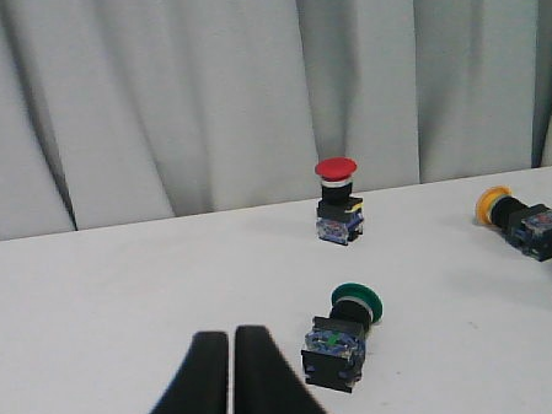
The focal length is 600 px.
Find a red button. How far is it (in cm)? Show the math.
Position in the image: (337, 168)
Edges: (315, 169), (355, 169)
Size in the image = 355 − 315 = 40 px
Physical size ≈ 3.7 cm
Depth = focal length × physical size ÷ size in the image = 600 × 3.7 ÷ 40 = 55.5 cm
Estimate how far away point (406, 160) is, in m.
0.664
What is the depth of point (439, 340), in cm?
43.5
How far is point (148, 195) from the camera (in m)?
0.685
